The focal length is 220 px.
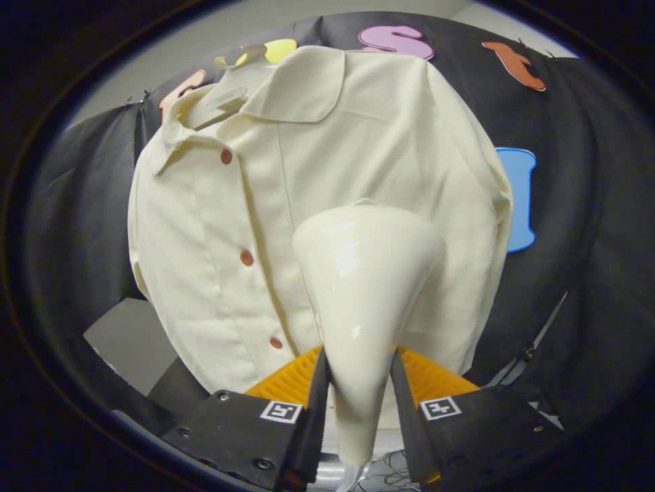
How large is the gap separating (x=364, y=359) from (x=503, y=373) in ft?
4.09

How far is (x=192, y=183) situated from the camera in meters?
0.18

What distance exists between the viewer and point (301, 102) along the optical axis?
0.15 m

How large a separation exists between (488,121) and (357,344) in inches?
23.05

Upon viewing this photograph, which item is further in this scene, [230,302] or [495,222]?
[230,302]

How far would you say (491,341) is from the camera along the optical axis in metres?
0.49

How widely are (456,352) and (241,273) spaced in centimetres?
24.0

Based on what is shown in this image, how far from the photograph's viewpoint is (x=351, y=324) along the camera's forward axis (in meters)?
0.12

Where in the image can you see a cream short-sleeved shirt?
(303, 205)

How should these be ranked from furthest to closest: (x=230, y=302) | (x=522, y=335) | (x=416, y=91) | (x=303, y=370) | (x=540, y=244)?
(x=522, y=335) → (x=540, y=244) → (x=230, y=302) → (x=416, y=91) → (x=303, y=370)

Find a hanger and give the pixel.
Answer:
[228, 96]

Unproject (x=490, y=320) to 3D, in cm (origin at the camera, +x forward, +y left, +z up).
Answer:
(46.8, -44.7, -23.7)

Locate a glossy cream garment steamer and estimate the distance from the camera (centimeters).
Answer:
[365,287], 12.4 centimeters

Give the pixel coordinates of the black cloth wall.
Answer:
[604, 239]

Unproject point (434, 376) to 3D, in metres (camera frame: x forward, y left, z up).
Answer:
(0.082, -0.050, -0.074)

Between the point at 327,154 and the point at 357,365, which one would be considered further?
the point at 327,154

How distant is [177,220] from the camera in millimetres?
198

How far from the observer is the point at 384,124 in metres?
0.16

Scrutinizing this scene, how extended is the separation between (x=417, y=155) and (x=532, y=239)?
19.40 inches

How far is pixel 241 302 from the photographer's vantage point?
0.20 metres

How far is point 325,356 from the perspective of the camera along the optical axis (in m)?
0.12
